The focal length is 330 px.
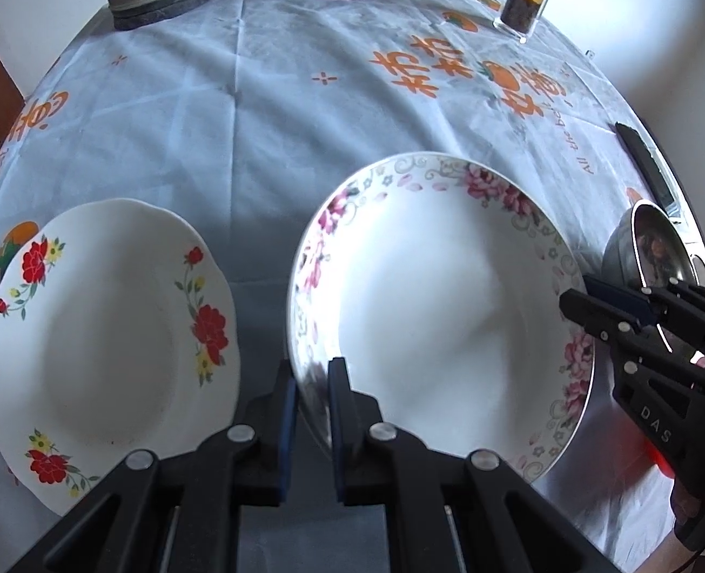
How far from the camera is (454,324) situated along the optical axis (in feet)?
0.56

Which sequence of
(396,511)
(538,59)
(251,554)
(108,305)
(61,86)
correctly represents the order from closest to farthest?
1. (396,511)
2. (251,554)
3. (108,305)
4. (61,86)
5. (538,59)

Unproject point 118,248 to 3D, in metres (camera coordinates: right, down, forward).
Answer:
(-0.132, -0.022, 0.153)

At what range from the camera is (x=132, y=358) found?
0.480ft

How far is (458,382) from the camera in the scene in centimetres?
16.3

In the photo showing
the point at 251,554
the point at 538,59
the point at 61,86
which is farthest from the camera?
the point at 538,59

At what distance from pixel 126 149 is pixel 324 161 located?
156 mm

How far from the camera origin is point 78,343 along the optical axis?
14.1 centimetres

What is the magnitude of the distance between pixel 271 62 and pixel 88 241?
22.3 centimetres

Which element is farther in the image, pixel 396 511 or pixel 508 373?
pixel 508 373

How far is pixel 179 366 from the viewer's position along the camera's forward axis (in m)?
0.15

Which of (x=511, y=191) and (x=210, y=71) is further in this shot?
(x=210, y=71)

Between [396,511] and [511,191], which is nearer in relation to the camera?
[396,511]

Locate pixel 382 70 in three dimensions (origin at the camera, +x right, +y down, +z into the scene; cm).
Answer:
(3.4, -19.9, 25.9)

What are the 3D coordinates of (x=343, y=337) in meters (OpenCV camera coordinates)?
(-0.004, 0.023, 0.152)

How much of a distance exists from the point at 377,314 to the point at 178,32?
0.39m

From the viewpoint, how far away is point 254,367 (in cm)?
15.9

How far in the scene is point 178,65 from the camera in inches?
9.30

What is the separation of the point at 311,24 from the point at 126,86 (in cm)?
21.2

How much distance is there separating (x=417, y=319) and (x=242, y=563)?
16.2 centimetres

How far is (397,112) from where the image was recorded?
0.782 feet

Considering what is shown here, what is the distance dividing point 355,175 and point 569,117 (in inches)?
13.46

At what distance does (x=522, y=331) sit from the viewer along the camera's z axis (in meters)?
0.18
